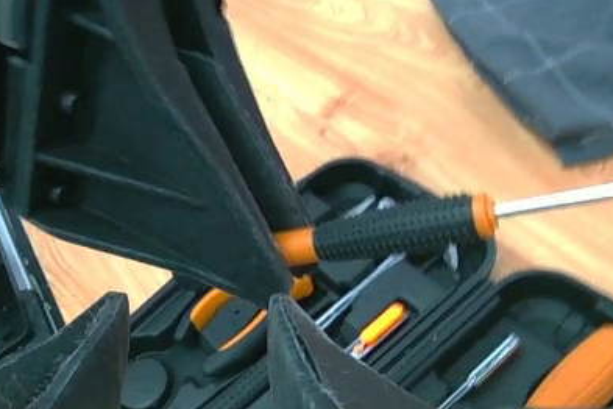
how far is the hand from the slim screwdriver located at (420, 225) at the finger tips 5.8 centimetres
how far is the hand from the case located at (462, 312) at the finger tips 22.5 centimetres
